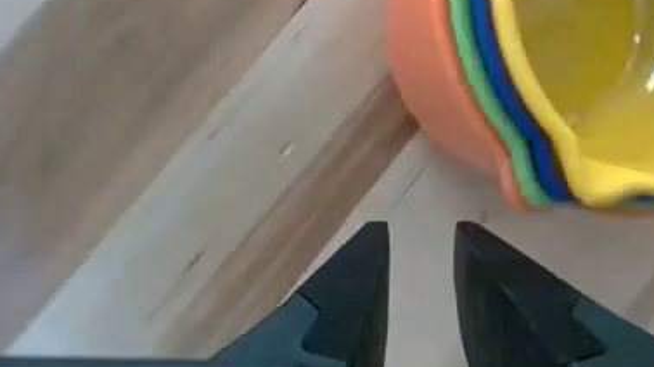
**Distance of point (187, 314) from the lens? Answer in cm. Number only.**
14.5

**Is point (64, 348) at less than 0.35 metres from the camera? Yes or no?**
yes

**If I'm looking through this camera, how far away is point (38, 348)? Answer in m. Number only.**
0.140

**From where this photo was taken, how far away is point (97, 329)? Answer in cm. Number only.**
14.1

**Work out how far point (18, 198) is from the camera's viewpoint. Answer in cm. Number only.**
13.5

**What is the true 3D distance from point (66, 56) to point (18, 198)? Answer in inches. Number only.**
1.4

